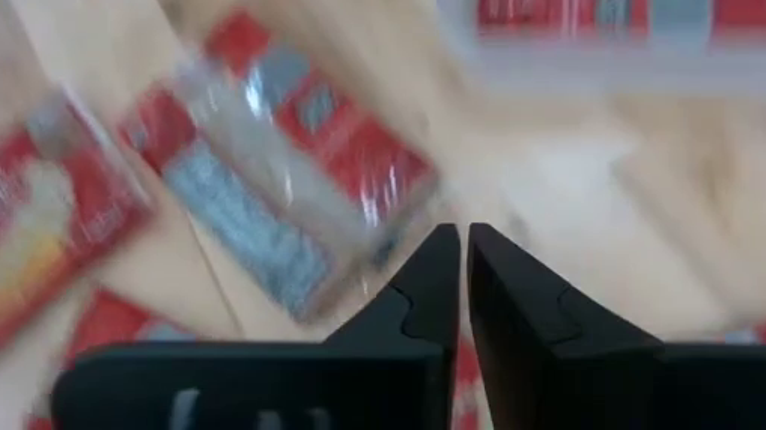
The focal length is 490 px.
- Moving forward 3.3 inches along where it's aimed, does the hand stay short of the popcorn bag at pixel (45, 203)?
= yes
- Should the hand be moved left or right to match up with the popcorn bag at pixel (45, 203)?
= left
